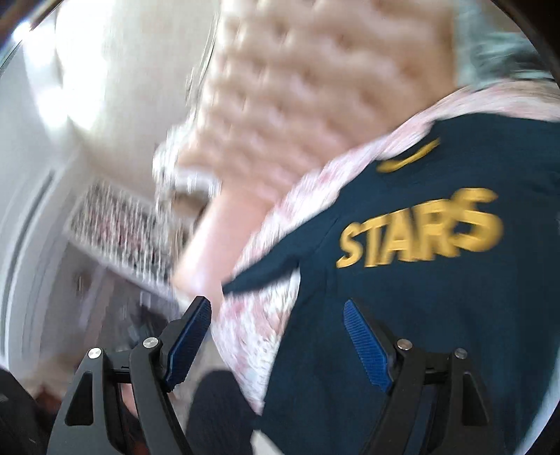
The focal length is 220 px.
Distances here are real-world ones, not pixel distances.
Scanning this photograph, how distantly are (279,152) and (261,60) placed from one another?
0.317m

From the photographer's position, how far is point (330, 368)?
199 millimetres

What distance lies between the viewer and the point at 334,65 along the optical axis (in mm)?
345

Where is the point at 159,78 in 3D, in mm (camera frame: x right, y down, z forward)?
(-617, -854, 767)

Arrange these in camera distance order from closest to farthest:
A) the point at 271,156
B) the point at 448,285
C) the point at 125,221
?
the point at 448,285
the point at 271,156
the point at 125,221

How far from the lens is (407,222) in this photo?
0.201m

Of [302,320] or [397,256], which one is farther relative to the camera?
[302,320]

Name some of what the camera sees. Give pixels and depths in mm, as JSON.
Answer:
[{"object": "pink-and-white floral bedspread", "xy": [266, 315], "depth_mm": 385}, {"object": "dark navy T-shirt", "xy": [438, 298], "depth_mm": 138}]

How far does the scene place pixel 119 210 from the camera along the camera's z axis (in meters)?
2.365

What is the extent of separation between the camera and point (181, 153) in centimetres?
93.4

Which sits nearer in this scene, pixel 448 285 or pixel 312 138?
pixel 448 285

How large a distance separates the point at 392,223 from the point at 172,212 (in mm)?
1736

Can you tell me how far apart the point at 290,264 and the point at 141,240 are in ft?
9.162

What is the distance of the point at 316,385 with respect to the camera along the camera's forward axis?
0.199 m

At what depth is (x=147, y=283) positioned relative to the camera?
8.004 ft

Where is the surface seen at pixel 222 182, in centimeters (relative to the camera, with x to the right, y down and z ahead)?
(-25.6, -28.0, 98.7)

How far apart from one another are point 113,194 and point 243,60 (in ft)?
9.490

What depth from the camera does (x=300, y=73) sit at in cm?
40.1
